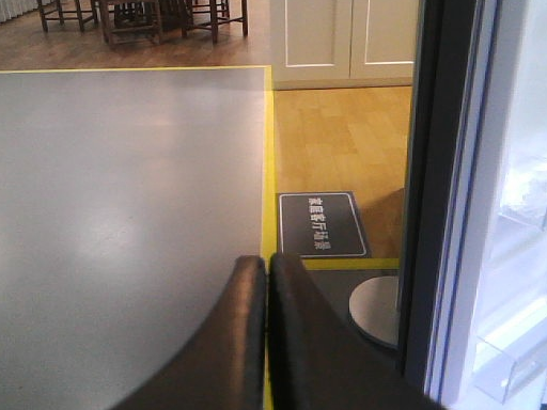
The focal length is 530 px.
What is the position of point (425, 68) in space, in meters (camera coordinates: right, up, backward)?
(0.170, 0.153, -0.586)

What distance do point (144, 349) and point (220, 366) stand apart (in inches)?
54.26

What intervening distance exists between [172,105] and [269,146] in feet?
2.81

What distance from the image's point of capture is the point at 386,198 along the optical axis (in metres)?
2.03

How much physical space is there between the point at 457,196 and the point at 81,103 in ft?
9.54

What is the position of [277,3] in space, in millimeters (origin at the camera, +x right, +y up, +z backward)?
(23, 1205, -3093)

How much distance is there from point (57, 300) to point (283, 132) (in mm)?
1429

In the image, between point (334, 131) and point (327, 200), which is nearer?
point (327, 200)

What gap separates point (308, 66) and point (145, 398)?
132.48 inches

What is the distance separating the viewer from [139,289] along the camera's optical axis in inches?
62.08

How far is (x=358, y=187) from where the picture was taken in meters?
2.11

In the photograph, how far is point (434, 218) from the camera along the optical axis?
635mm

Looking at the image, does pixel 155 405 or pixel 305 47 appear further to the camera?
pixel 305 47

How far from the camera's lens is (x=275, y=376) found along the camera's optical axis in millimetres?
112

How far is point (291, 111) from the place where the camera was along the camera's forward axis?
114.58 inches

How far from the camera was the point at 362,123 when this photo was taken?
2721mm

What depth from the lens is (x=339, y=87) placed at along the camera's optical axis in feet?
10.87

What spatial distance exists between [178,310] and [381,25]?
2353 mm

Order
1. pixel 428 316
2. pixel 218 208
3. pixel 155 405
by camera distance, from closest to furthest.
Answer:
pixel 155 405
pixel 428 316
pixel 218 208

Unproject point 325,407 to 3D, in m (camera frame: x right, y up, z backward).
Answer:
(0.006, -0.024, -0.066)

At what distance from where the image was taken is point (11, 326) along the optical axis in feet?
4.81

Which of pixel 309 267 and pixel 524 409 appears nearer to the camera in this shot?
pixel 524 409

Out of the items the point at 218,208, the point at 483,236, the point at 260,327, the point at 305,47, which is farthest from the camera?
the point at 305,47
